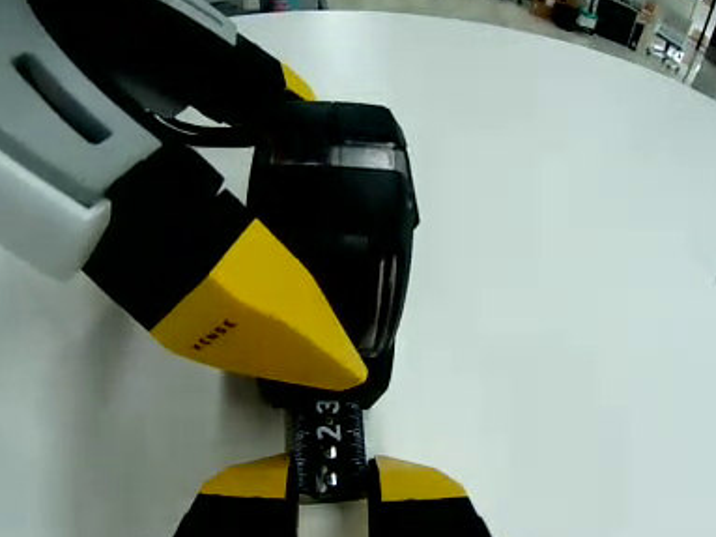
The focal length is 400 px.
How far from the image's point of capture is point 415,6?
2949mm

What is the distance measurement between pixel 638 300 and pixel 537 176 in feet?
0.340

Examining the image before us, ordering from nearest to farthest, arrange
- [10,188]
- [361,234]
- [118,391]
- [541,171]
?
1. [10,188]
2. [361,234]
3. [118,391]
4. [541,171]

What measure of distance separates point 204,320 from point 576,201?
239 mm

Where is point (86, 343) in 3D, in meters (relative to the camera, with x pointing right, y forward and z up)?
(-0.119, 0.143, -0.033)

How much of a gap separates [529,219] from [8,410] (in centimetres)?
28.5

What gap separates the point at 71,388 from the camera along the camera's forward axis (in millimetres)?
129

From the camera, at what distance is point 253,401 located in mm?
138

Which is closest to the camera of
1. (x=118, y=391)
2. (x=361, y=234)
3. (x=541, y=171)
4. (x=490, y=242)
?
(x=361, y=234)

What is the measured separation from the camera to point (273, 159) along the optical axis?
9.7cm

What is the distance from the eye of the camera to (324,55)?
33.4 centimetres

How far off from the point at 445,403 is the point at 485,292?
0.058 metres

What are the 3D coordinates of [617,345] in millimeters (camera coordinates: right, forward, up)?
(129, 163, -37)

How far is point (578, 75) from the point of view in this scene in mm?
387

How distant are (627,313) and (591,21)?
15.880 ft

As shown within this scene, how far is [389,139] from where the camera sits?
102 mm

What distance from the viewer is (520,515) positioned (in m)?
0.116

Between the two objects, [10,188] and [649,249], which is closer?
[10,188]

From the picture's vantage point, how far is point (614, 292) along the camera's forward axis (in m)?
0.183

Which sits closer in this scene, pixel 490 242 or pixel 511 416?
pixel 511 416

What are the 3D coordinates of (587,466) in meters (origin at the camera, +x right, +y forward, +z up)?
(0.095, 0.127, -0.080)

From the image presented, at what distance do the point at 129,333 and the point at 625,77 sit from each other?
644mm

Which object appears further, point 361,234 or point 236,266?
point 361,234
